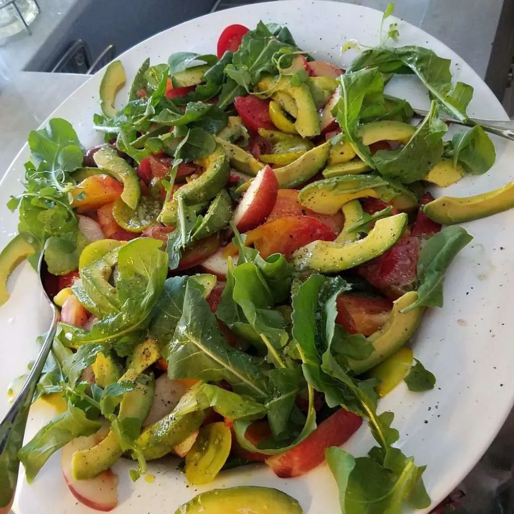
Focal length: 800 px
Query: the camera and the spot at pixel 457,202 less than 100 centimeters apart?
Options: Yes | No
Result: Yes
Query: the camera and the avocado slice at 353,190 less than 100 centimeters apart?
Options: No | Yes
Result: Yes
Query: the camera and the green leafy garnish at 437,264 less than 19 centimeters apart?
Options: No | Yes
Result: No
Query: the camera and the red tomato wedge at 285,235 less than 69 centimeters apart?
Options: Yes | No
Result: Yes
